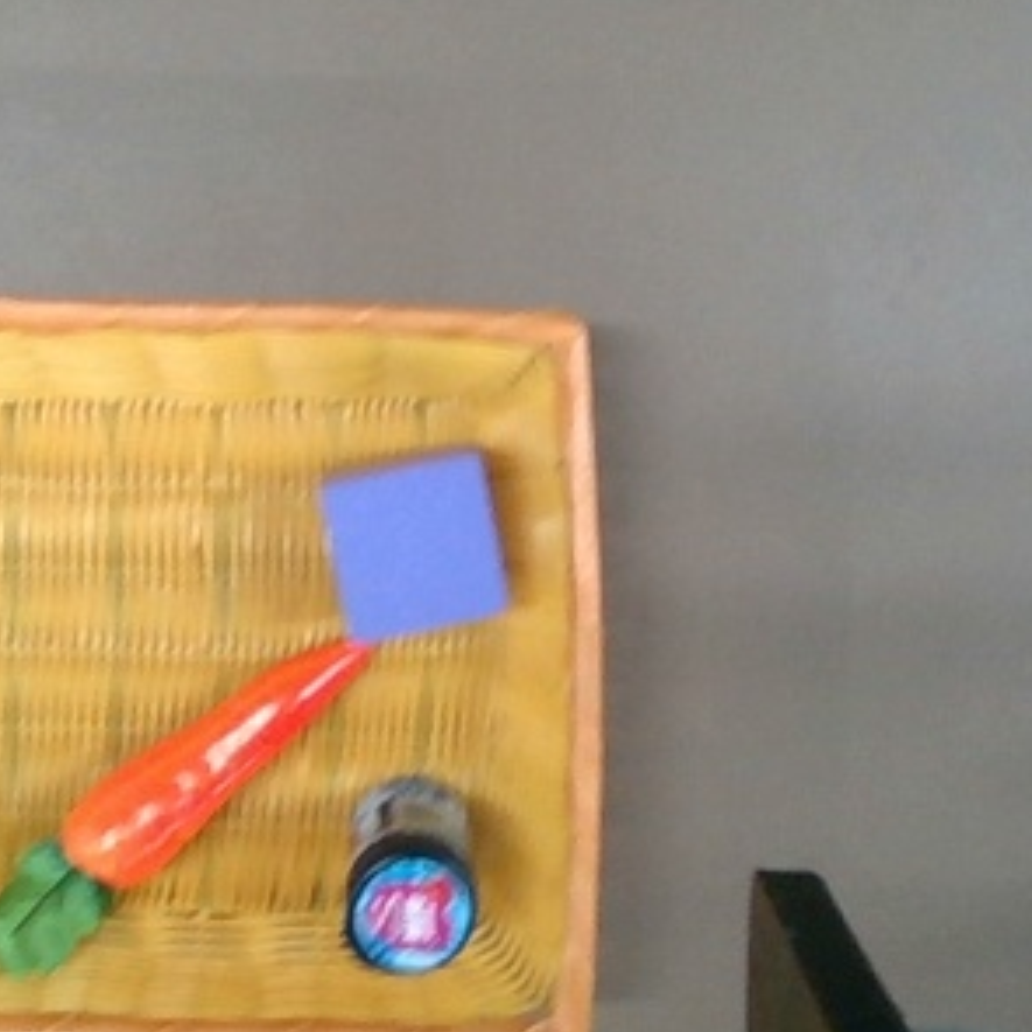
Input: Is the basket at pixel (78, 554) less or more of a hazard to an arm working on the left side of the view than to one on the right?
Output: more
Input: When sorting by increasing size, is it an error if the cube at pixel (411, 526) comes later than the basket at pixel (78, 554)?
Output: yes
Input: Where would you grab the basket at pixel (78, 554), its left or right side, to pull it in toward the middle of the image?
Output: right
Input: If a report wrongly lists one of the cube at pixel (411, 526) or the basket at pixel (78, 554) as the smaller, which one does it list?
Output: the basket
